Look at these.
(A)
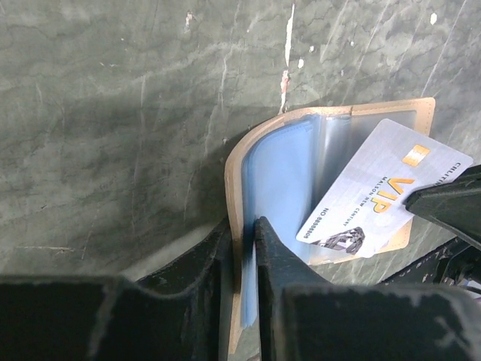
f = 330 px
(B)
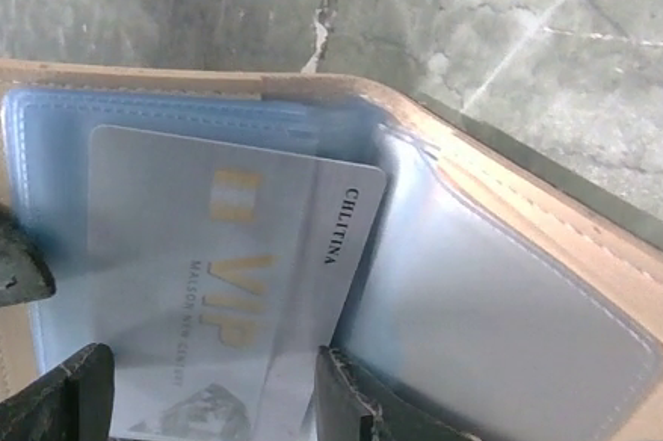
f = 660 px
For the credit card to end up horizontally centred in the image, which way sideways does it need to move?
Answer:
right
